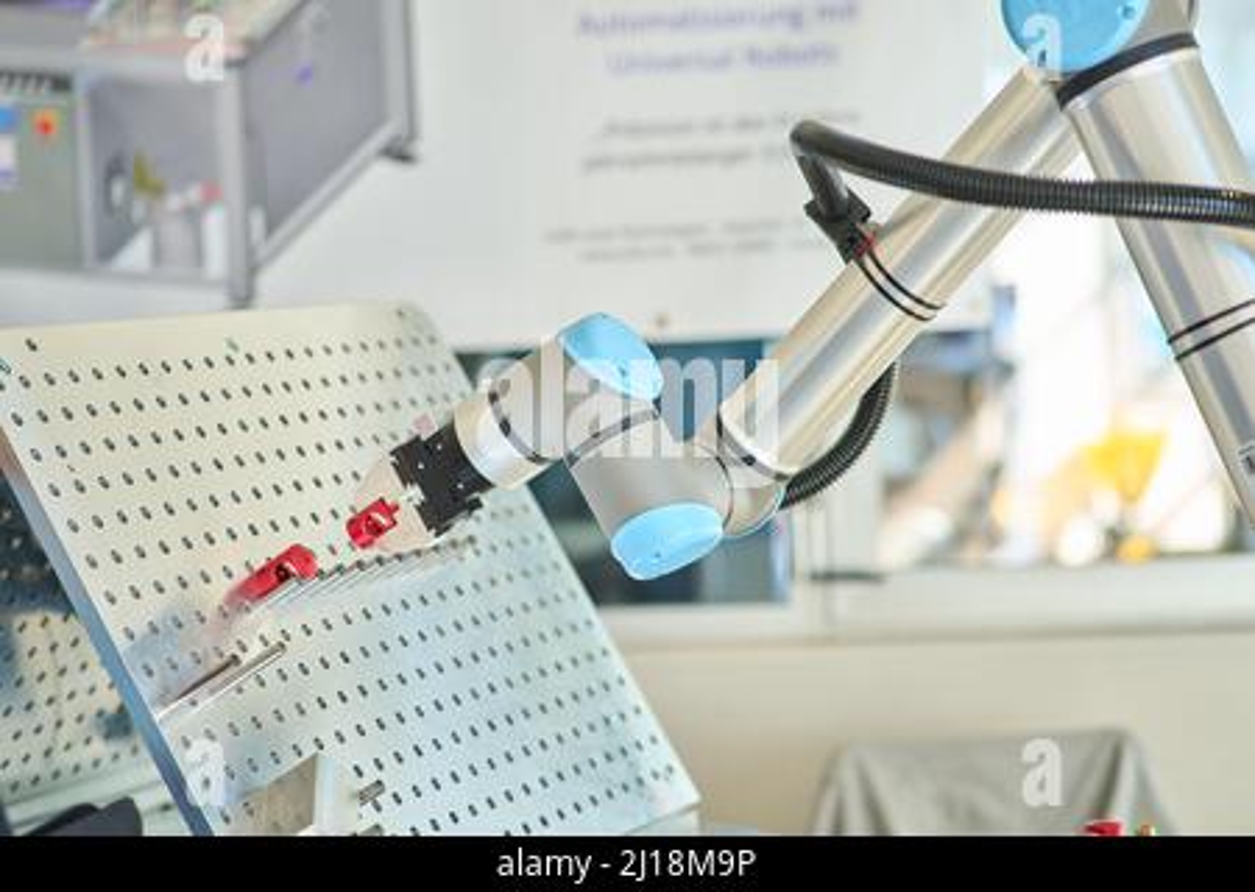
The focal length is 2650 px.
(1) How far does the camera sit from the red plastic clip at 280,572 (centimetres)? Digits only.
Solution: 199.6
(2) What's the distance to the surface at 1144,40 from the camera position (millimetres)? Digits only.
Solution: 1635
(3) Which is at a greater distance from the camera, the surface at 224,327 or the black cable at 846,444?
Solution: surface at 224,327
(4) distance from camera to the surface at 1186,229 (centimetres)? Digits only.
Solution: 163.0
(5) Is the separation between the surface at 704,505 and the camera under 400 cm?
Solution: Yes.
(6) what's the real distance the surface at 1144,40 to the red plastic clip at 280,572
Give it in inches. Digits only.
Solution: 30.2
